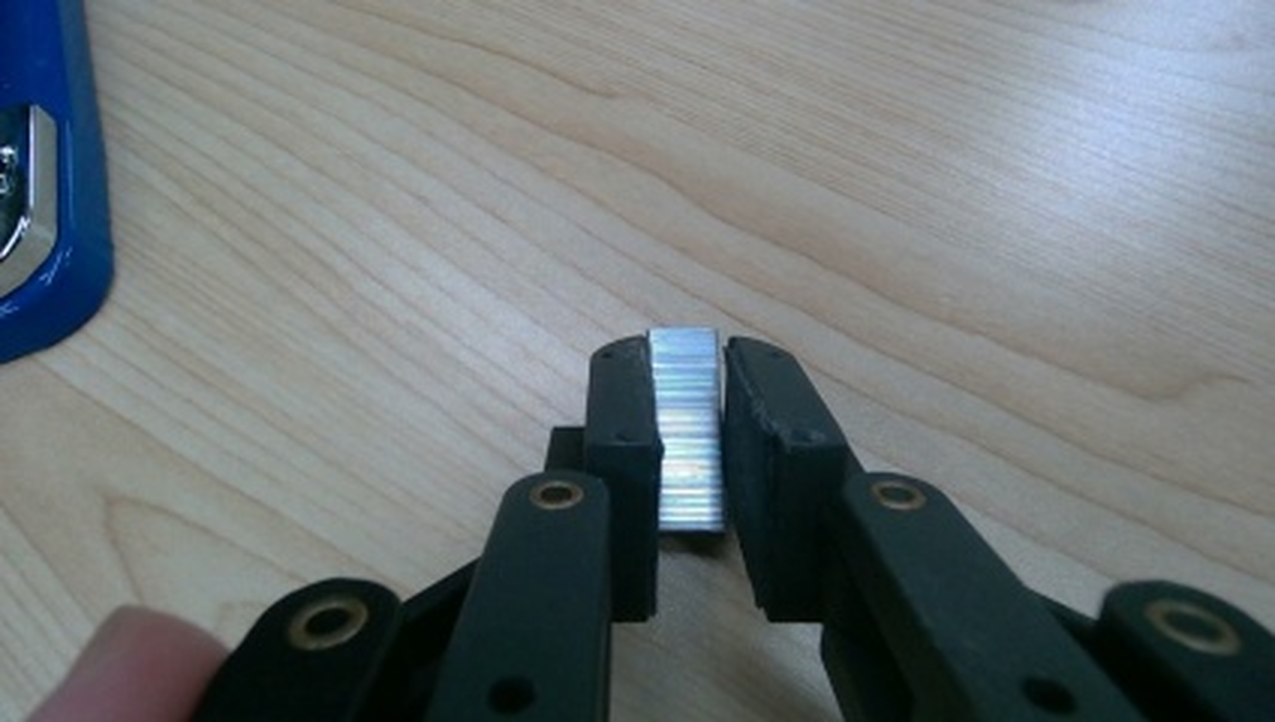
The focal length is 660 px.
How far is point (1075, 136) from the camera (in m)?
0.144
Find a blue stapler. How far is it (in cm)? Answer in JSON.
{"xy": [55, 224], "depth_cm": 12.7}
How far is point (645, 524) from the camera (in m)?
0.074
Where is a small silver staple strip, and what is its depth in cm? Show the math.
Pixel: (684, 347)
Edges: (682, 330), (693, 531)
Apparent size = sqrt((693 - 682)^2 + (531 - 330)^2) = 201 px
Physical size ≈ 2.9 cm
Distance from the camera = focal length * physical size / apparent size = 660 * 2.9 / 201 = 9.5 cm
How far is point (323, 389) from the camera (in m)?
0.122
